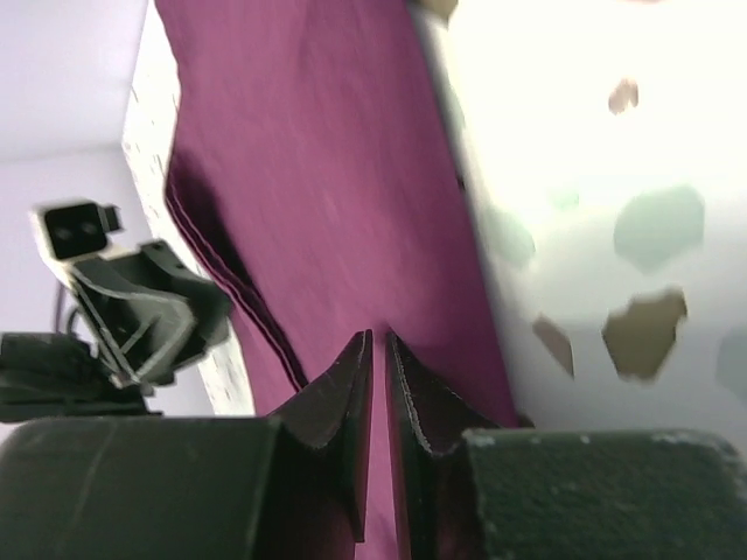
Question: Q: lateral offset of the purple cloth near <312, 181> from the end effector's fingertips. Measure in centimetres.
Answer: Just about 2.4 centimetres to the left.

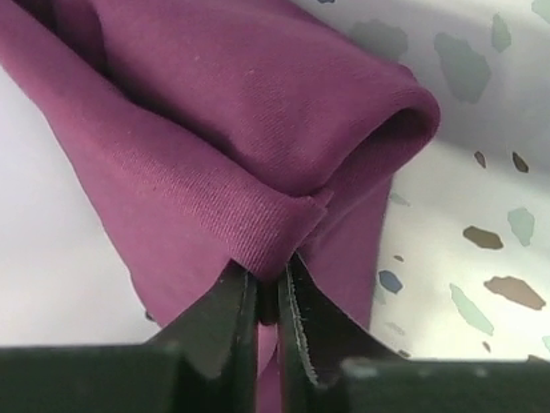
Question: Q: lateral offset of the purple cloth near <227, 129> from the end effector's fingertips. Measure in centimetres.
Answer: Just about 1.1 centimetres to the left.

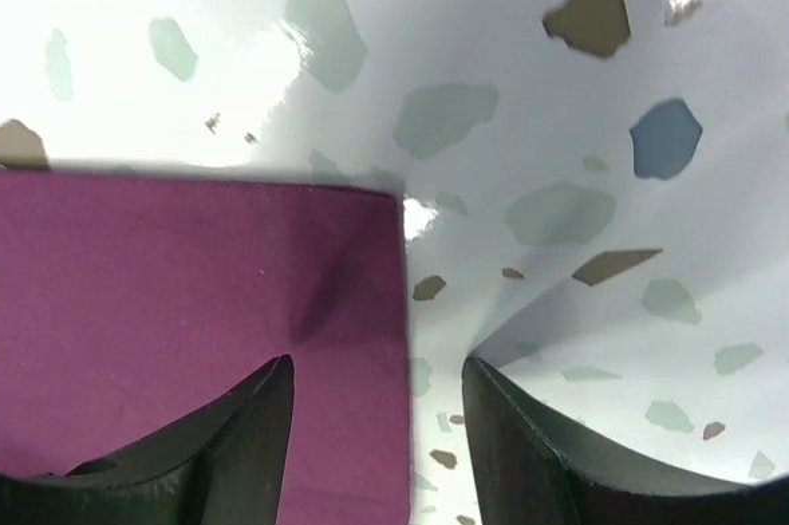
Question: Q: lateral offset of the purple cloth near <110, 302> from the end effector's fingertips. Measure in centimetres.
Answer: Just about 8.1 centimetres to the left.

